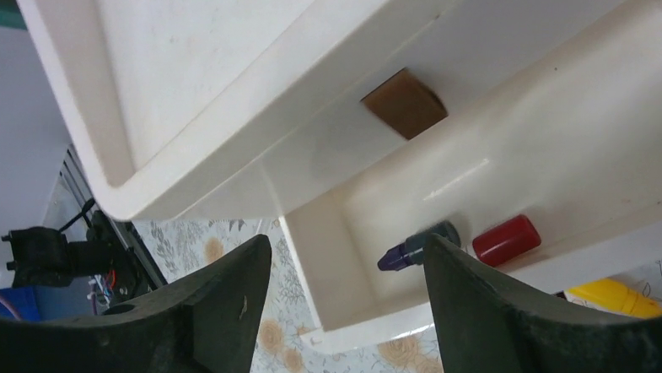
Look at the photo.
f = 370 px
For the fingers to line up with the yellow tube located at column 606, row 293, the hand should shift 18 centimetres right.
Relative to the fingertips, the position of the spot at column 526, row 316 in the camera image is lower.
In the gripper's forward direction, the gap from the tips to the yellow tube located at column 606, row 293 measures 3 centimetres.
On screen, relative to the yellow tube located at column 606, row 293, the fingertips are higher.
